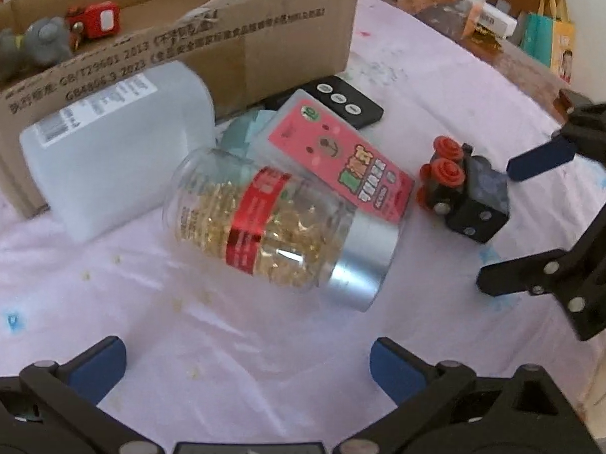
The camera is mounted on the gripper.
> Check the length of the silver cap at pixel column 369, row 246. Answer in metres.
About 0.037 metres, I think.
> How far does the camera sit from the translucent white plastic container at pixel column 103, row 160 in metres?
0.143 metres.
> I'm trying to tell which is farther from the camera, the silver cap at pixel column 369, row 246 or the red toy at pixel column 95, row 21.
Probably the red toy.
